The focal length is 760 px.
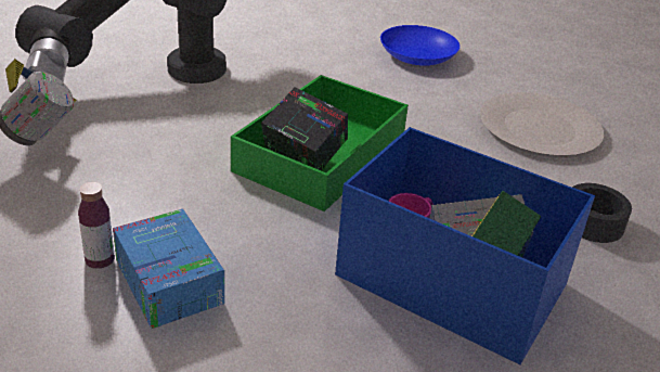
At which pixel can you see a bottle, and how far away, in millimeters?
(95, 227), 1098 millimeters

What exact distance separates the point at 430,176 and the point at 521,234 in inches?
9.00

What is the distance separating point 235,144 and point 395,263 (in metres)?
0.40

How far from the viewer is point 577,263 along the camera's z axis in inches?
48.35

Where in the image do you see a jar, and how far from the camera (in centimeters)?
(35, 108), 123.6 centimeters

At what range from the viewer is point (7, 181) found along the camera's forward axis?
130.2cm

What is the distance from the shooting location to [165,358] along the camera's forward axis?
1.01 metres

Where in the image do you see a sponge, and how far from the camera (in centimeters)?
[507, 223], 104.2 centimeters

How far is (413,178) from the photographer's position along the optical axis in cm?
124.8

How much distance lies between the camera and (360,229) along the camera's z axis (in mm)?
1091

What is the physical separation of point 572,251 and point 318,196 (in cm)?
42.1

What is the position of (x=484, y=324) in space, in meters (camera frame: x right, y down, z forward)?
(0.212, 0.189, 1.045)

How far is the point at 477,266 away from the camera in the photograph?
1.00 metres

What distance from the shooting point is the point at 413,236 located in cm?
104.2

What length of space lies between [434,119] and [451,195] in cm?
38.4

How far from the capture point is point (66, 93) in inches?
50.56

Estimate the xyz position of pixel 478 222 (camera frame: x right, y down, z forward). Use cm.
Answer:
(20.7, 5.1, 105.9)

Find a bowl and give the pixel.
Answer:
(419,45)
